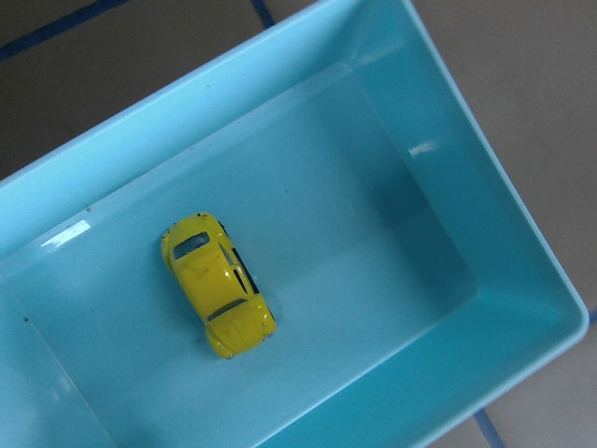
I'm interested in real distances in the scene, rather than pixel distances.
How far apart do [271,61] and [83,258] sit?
199 millimetres

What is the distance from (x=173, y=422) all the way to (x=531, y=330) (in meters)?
0.262

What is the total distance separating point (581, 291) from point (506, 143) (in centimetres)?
14.0

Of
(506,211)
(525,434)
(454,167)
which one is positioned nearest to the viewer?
(506,211)

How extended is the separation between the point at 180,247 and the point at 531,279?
0.770ft

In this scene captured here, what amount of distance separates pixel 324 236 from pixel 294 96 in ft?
0.365

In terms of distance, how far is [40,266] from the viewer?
0.317m

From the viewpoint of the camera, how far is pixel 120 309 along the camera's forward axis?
32.3cm

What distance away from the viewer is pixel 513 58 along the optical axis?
35.4cm

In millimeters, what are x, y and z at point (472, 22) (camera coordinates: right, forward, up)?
(141, 350, 163)

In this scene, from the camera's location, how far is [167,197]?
32.6cm

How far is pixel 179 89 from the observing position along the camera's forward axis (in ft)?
0.742

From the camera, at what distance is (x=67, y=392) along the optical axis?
31.6 centimetres

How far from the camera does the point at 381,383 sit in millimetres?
317

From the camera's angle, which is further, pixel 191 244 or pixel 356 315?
pixel 356 315

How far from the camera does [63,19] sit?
1.048 feet

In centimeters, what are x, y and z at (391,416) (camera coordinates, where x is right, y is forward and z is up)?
(5.9, 27.6, -12.4)

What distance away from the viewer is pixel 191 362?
32.9cm

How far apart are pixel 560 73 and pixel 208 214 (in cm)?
31.0

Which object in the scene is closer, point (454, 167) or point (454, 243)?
point (454, 167)

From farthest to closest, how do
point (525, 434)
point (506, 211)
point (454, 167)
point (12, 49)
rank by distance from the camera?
point (525, 434)
point (12, 49)
point (454, 167)
point (506, 211)

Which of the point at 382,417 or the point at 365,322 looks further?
the point at 365,322

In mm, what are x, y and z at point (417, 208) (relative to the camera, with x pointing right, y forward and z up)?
(94, 346, 11)
